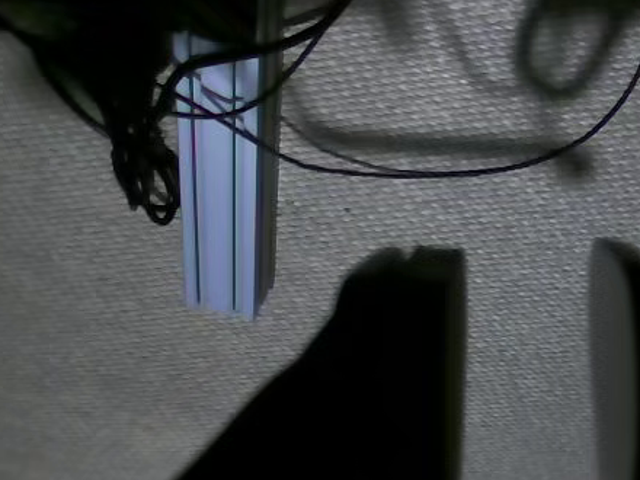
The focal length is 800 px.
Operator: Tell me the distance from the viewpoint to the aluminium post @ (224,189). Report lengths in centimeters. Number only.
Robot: 62.1
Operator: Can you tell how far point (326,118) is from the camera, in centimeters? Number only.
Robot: 60.3
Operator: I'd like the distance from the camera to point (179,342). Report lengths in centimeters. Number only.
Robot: 75.5
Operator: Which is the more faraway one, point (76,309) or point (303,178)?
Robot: point (76,309)
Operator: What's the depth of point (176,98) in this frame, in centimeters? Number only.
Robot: 58.0
